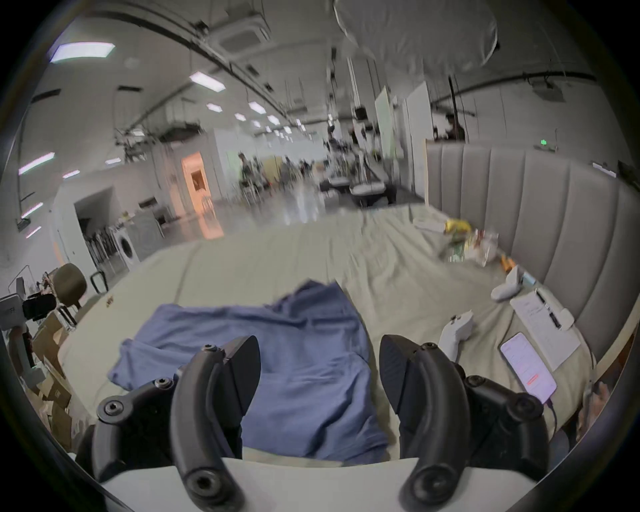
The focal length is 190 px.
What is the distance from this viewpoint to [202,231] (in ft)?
11.945

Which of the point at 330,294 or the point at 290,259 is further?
the point at 290,259

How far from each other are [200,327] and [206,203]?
7385 millimetres

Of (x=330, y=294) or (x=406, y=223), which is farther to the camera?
(x=406, y=223)

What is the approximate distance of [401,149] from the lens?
3.030 metres

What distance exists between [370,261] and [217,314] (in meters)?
0.462

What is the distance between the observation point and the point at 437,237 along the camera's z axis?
610 mm

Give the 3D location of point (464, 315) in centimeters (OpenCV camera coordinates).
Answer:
(26.4, 10.8, 27.1)

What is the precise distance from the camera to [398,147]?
3034 millimetres

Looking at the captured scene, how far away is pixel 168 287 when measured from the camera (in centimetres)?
62.0

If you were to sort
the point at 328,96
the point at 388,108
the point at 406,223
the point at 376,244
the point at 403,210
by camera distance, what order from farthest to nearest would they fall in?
the point at 328,96 → the point at 388,108 → the point at 403,210 → the point at 406,223 → the point at 376,244

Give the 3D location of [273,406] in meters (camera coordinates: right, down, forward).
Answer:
(-0.075, 0.241, 0.235)

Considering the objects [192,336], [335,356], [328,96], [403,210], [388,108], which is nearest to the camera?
[335,356]

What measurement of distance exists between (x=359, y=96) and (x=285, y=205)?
4084 millimetres

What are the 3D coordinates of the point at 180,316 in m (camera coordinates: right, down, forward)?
(-0.405, 0.174, 0.433)

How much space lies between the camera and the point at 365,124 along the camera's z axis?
7.171 feet

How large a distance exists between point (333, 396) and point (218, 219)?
4.942 metres

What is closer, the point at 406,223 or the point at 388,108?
the point at 406,223

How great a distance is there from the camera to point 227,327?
15.67 inches

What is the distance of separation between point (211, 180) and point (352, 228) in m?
7.205

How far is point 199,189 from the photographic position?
5.999 m

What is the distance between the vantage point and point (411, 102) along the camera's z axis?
6.964ft

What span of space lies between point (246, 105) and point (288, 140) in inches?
89.66
